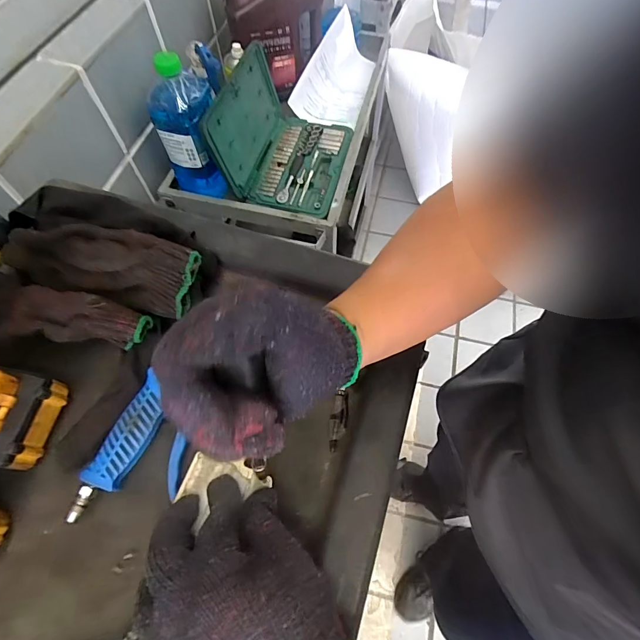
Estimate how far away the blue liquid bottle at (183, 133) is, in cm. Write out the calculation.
Edges: (173, 51), (195, 193)
Actual size ≈ 26.0 cm
Apparent size = √((195 − 173)² + (193 − 51)²) = 144 px
Focal length ≈ 390 px
Depth = focal length × actual size / apparent size = 390 × 26.0 / 144 = 70.4 cm
